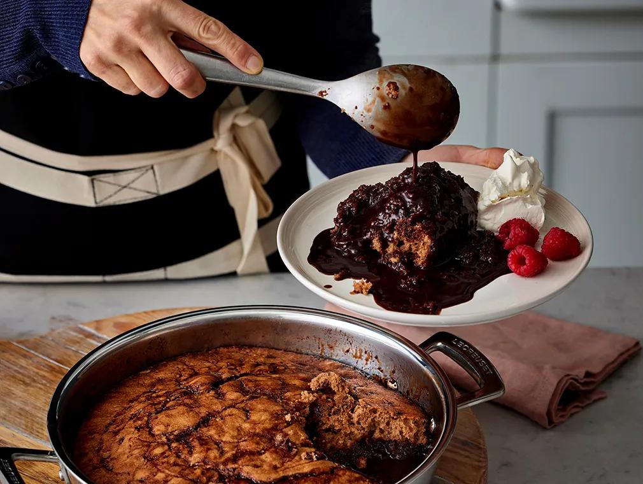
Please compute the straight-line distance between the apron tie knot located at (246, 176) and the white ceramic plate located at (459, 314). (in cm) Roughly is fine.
36cm.
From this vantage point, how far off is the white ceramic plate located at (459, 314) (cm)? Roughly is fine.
80cm.
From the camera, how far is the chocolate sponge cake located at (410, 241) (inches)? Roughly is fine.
34in.
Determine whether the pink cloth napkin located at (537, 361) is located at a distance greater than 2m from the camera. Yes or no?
No.
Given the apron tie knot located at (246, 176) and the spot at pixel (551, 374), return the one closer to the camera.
The spot at pixel (551, 374).
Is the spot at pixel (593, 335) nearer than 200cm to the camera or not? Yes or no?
Yes.
